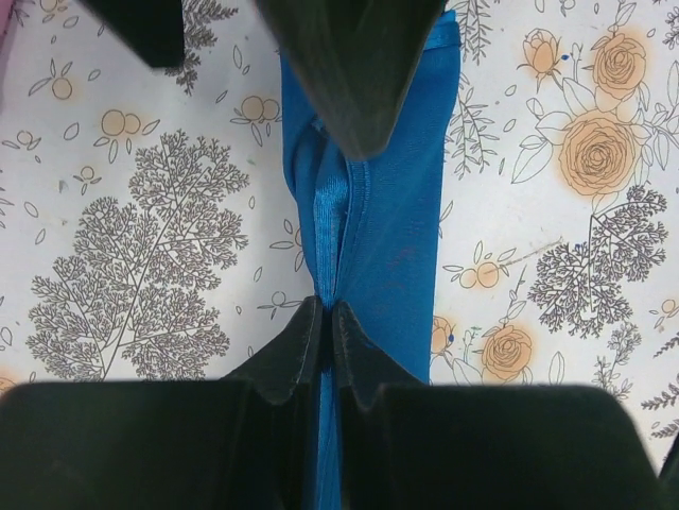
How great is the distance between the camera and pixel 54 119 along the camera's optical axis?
0.573 ft

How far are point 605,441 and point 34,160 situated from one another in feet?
0.706

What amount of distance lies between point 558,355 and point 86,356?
0.766 ft

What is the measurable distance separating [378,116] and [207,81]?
122 mm

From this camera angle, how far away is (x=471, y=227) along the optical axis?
0.653ft

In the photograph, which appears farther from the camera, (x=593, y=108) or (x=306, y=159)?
(x=593, y=108)

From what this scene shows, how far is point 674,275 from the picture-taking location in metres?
0.213

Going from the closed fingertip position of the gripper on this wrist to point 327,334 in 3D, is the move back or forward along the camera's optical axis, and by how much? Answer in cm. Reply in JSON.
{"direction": "back", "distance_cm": 4.2}

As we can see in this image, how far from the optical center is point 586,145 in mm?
197

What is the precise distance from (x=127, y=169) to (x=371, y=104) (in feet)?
0.458

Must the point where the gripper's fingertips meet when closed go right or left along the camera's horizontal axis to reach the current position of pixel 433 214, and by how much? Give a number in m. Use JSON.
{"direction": "right", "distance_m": 0.044}

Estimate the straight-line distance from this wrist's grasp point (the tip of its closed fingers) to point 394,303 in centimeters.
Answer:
3.7

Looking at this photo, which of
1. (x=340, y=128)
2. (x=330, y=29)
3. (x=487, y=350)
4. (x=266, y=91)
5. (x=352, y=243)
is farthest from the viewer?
(x=487, y=350)

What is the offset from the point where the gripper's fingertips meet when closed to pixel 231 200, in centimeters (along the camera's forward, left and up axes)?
(3.7, 4.3, 4.4)

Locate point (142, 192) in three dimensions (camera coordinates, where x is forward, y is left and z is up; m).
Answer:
(0.183, 0.083, 0.029)

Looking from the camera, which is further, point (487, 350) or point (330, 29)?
point (487, 350)

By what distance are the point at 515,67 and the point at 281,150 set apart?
0.371 ft

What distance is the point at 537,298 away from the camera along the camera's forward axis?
0.208m

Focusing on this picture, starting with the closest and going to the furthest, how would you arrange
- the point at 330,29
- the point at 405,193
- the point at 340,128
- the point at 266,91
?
the point at 330,29, the point at 340,128, the point at 405,193, the point at 266,91

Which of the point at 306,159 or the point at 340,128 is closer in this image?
the point at 340,128

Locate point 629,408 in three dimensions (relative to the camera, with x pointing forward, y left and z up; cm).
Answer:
(22.4, -16.2, -8.1)

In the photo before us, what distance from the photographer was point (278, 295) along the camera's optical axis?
19.6 cm

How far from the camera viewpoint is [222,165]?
184mm

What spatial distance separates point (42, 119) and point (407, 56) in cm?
16.7

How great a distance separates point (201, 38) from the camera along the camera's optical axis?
17.5 centimetres

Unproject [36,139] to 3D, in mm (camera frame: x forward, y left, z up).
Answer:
(175, 126, 51)

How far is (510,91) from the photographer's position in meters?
0.190
